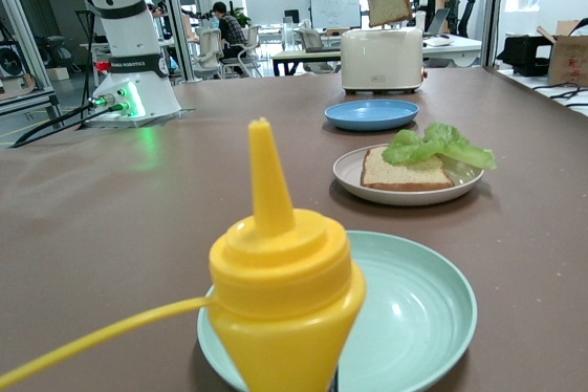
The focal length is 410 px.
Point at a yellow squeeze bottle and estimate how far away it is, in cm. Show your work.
Location: (289, 284)
Endpoints: (213, 280), (353, 324)
Size in pixels = √((353 − 213)² + (324 − 280)²) = 147 px
Physical size ≈ 3.4 cm
Depth = focal length × physical size ÷ size in pixels = 410 × 3.4 ÷ 147 = 9.5 cm
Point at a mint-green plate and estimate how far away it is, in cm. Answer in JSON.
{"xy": [413, 329], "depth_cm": 29.3}
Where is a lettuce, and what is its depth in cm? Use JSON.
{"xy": [443, 139], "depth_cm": 57.3}
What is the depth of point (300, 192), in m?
0.55
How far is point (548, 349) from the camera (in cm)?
27.5
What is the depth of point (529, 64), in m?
1.38
